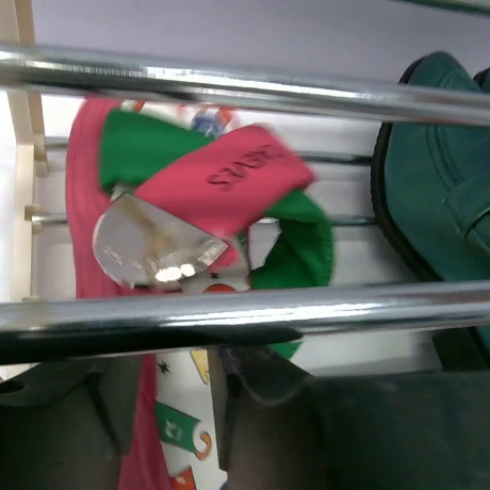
### Zoomed in at the bottom of this image and scrolling up, which of the dark teal shoe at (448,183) or the sole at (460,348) comes into view first?
The sole.

### Would the dark teal shoe be cut away before the middle if you cropped the photo bit by bit from its left side?
No.

